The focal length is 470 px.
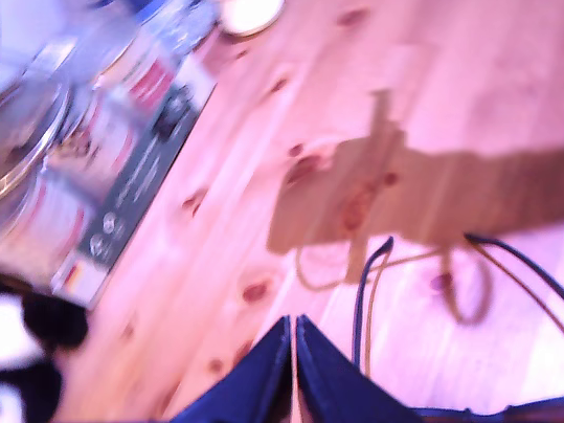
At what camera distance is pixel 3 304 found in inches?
18.21

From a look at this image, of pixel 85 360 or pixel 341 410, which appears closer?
pixel 341 410

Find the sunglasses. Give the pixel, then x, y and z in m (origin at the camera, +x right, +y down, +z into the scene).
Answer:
[541, 266], at (0.164, 0.035, 0.301)

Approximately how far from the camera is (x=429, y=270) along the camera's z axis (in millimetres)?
335

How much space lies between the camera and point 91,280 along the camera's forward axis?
47.8cm

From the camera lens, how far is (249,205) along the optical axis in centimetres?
45.9

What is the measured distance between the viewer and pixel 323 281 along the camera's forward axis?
0.37m

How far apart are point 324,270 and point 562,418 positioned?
18.2 cm

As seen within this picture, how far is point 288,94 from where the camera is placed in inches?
20.31

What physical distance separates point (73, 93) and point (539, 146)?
1.427 ft

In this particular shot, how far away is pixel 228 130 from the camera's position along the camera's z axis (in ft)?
1.76

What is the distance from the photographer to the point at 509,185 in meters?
0.34

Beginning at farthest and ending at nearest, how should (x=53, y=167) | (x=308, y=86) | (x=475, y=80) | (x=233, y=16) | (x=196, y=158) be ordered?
(x=233, y=16) → (x=196, y=158) → (x=308, y=86) → (x=53, y=167) → (x=475, y=80)

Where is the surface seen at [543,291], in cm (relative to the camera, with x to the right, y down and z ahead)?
(16.1, 4.9, 29.3)

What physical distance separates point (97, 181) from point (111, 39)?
15.8 centimetres

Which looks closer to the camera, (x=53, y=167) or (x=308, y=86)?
(x=53, y=167)

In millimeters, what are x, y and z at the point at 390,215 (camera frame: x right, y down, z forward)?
(86, 3, 375)

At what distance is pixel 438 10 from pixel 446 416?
0.36 m
